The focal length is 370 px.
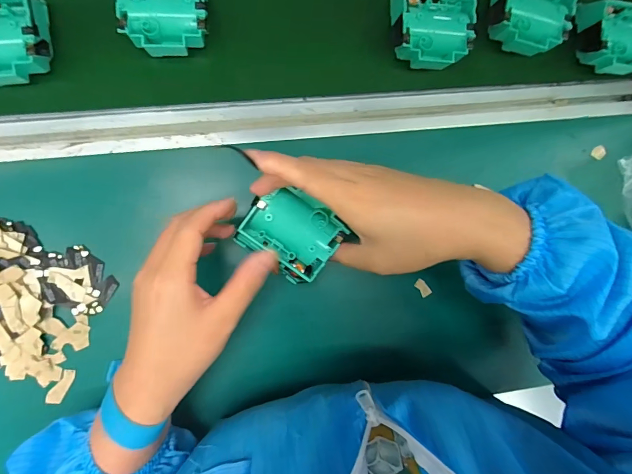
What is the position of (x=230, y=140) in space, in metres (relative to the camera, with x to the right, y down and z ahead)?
(-0.085, -0.096, 0.360)

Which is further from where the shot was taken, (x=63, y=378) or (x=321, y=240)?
(x=63, y=378)

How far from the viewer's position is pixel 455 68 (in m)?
0.403

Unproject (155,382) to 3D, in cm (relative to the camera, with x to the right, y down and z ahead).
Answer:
(-10.9, 9.8, 24.6)

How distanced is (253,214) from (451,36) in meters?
0.259

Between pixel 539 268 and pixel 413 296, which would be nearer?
pixel 539 268

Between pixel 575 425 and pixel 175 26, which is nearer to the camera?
pixel 575 425

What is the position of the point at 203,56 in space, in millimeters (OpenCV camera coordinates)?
(-113, -181, 359)

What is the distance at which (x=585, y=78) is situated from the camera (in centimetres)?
42.1

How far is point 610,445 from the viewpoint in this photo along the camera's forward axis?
0.250 meters

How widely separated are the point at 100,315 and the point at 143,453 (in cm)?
14.3

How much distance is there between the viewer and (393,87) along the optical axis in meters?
0.389

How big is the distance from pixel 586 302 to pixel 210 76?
1.214 ft

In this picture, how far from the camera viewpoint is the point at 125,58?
1.153ft

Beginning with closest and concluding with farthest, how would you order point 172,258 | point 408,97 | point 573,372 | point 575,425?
point 172,258 → point 575,425 → point 573,372 → point 408,97

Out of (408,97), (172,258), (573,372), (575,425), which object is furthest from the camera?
(408,97)

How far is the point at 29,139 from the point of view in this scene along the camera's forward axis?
32.8 centimetres

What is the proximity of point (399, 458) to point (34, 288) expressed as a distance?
33.7 centimetres

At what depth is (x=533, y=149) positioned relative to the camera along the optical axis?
44.4cm

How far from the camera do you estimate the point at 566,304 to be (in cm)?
25.3

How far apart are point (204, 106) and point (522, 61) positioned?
1.129 ft

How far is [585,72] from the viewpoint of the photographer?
41.9 cm

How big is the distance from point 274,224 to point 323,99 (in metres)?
0.161
